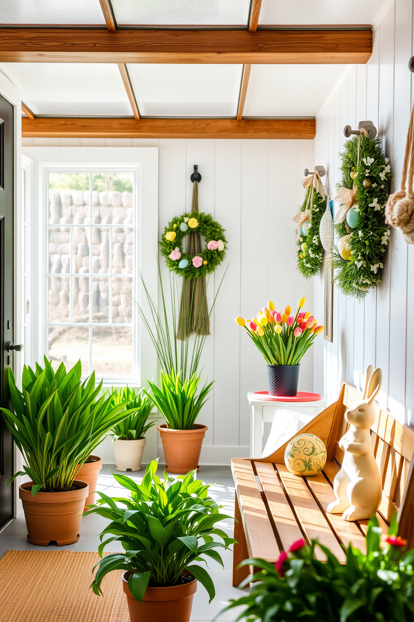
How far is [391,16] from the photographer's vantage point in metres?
2.17

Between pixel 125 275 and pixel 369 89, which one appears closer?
pixel 369 89

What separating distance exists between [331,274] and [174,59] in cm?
152

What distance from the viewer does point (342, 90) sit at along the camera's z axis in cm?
310

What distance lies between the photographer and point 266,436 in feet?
13.6

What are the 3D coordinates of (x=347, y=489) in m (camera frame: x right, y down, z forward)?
(0.46, 0.58, 1.81)

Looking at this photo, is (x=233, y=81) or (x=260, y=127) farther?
(x=260, y=127)

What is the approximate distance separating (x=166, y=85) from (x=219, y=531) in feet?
8.31

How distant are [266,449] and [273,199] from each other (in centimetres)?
197

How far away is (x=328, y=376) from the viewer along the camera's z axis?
349cm

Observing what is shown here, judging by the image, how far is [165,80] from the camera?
3.24 m

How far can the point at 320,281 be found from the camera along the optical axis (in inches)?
150

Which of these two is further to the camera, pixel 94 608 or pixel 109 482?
pixel 109 482

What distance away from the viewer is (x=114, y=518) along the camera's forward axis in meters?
2.05

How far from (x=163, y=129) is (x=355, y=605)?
141 inches

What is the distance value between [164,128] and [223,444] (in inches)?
93.7

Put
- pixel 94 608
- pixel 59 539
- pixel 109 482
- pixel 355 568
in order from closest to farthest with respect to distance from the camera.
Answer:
1. pixel 355 568
2. pixel 94 608
3. pixel 59 539
4. pixel 109 482

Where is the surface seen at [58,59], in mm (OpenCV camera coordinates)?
(-704, -1186, 2609)

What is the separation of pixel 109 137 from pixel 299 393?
2.37 meters

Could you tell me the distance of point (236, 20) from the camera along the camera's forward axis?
7.94ft

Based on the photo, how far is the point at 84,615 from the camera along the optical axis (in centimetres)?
212

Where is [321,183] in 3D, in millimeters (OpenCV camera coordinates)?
(734, -814, 3520)

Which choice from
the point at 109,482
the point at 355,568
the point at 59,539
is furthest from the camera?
the point at 109,482
